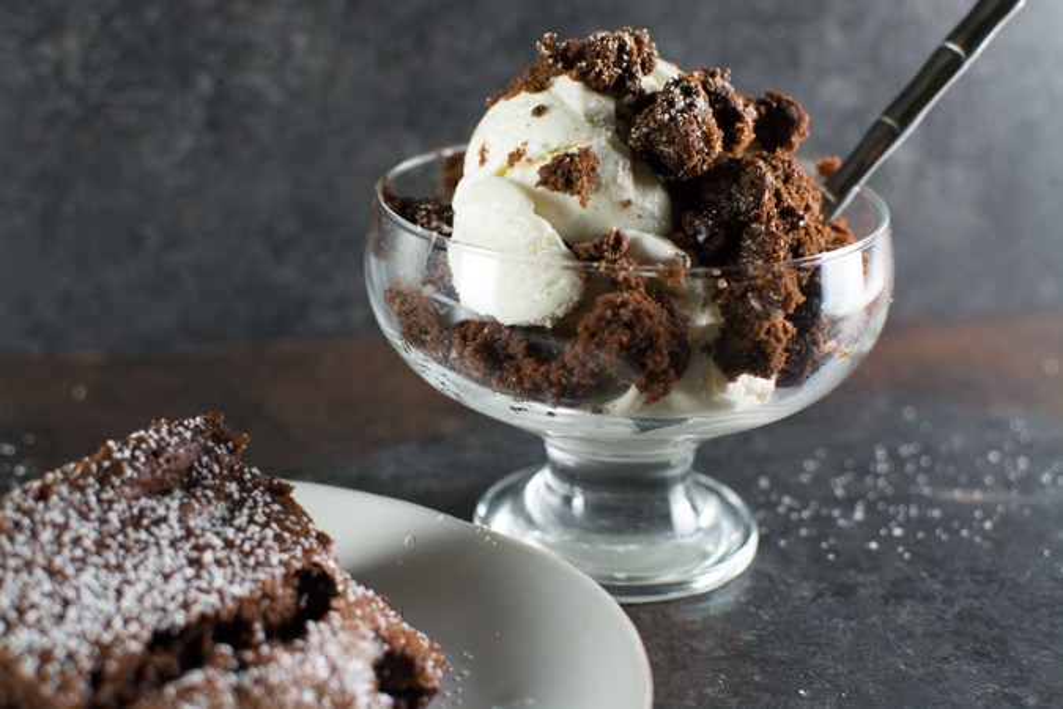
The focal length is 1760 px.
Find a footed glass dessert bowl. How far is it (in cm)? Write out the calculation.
Location: (625, 375)
Opposite edges: (380, 323), (824, 394)
Size in pixels = √((824 − 380)² + (394 − 323)²) = 450 px
True size ≈ 9.1 cm
Distance = focal length × true size / size in pixels = 1760 × 9.1 / 450 = 35.6 cm
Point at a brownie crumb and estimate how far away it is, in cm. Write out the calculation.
Location: (591, 63)
Opposite edges: (488, 101), (655, 54)
Size in pixels = √((655 − 488)² + (101 − 54)²) = 173 px
True size ≈ 3.6 cm
Distance = focal length × true size / size in pixels = 1760 × 3.6 / 173 = 36.6 cm
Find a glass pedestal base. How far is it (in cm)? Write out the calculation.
Location: (627, 520)
Opposite edges: (488, 492), (756, 545)
Size in pixels = √((756 − 488)² + (545 − 492)²) = 273 px
True size ≈ 6.1 cm
Distance = focal length × true size / size in pixels = 1760 × 6.1 / 273 = 39.3 cm
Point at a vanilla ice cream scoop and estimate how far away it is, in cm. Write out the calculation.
Location: (551, 200)
Opposite edges: (479, 311), (662, 62)
Size in pixels = √((662 − 479)² + (311 − 62)²) = 309 px
True size ≈ 6.2 cm
Distance = focal length × true size / size in pixels = 1760 × 6.2 / 309 = 35.3 cm
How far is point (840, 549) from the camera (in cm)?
39.9
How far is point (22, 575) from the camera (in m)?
0.30
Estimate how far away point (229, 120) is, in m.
0.50
